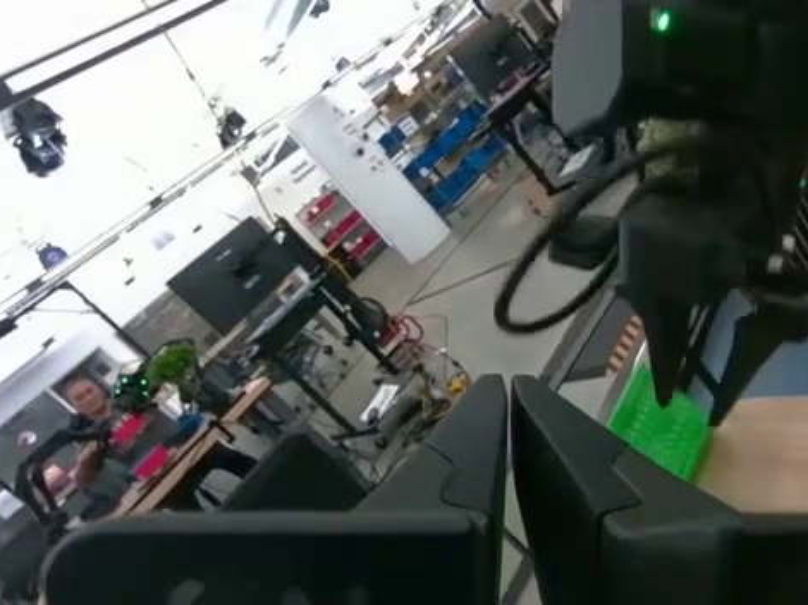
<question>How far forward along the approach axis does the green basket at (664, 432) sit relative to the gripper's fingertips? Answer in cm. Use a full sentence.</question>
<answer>The green basket at (664, 432) lies ahead of the gripper tips, along the gripper axis, by 23.8 cm.</answer>
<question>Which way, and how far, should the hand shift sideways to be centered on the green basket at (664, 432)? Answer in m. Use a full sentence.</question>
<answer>The lateral move that lines the hand up with the green basket at (664, 432) is 0.134 m to the right.</answer>
